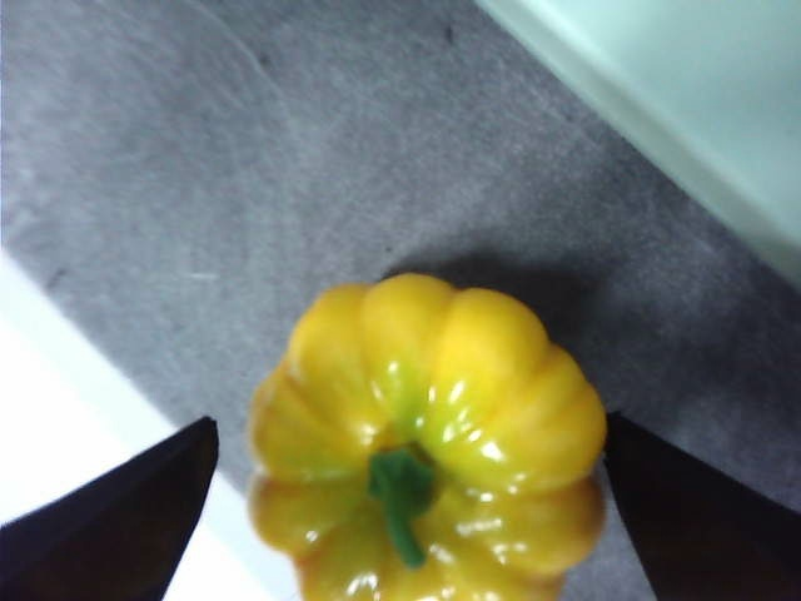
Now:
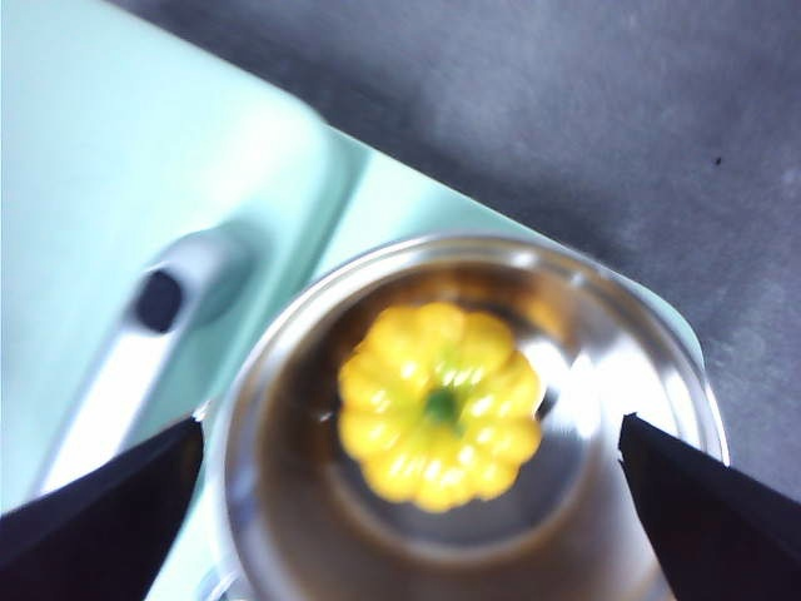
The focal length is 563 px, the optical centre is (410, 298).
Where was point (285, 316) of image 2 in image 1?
out of view
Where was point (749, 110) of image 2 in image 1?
out of view
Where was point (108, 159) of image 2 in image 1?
out of view
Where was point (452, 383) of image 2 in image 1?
moved
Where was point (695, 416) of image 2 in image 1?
out of view
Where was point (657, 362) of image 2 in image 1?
out of view
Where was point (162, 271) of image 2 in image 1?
out of view
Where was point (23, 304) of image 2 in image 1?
out of view
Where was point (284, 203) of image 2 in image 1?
out of view
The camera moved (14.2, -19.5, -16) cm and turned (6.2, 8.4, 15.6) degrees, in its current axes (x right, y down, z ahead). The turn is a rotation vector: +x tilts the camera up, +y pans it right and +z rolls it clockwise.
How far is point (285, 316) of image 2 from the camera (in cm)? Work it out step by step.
Same point in image 1: out of view, so can't triangulate
Estimated depth: about 16.3 cm
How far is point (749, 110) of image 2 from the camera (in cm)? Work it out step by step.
Same point in image 1: out of view, so can't triangulate
Estimated depth: about 29.6 cm
